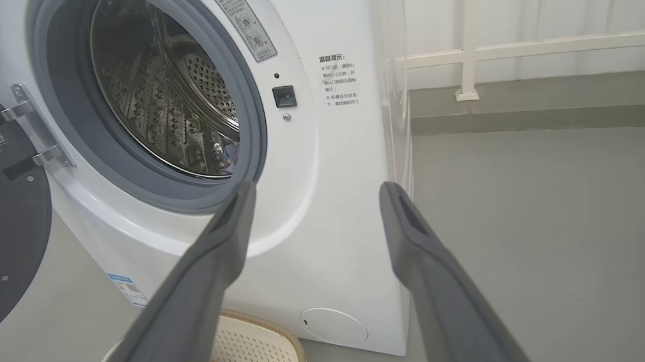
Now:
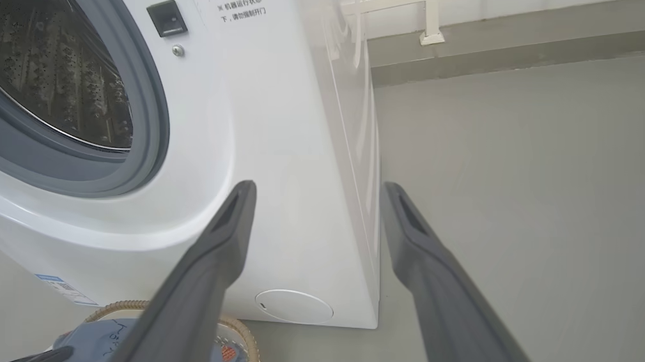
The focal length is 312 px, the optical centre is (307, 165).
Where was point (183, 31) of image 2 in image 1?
[294, 105]
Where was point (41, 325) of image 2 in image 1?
[101, 321]
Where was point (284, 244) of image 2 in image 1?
[337, 267]
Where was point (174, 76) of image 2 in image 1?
[279, 133]
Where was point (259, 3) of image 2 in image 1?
[355, 97]
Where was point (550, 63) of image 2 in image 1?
[580, 126]
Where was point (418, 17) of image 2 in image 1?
[454, 74]
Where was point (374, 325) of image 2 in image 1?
[403, 352]
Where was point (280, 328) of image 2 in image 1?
[317, 346]
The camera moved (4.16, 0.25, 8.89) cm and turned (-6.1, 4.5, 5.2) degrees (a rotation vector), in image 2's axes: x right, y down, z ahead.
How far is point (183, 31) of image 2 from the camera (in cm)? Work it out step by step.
Same point in image 1: (294, 105)
Lens distortion: small
Without the rotation = (294, 105) rotated by (6.1, -4.5, -5.2) degrees = (262, 72)
Disparity in x = 262 - 183 = 79 px
Pixels from centre = 262 - 307 = -45 px
Depth = (focal length * move right - pixels from centre * move ahead) / disparity = (312 * 4.16 - (-45) * 8.89) / 79 = (1297.92 - (-400.05)) / 79 = 1697.97 / 79 = 21.5 cm
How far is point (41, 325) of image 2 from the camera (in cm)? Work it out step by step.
Same point in image 1: (101, 321)
Lens distortion: too large to triangulate
Depth: about 60.9 cm
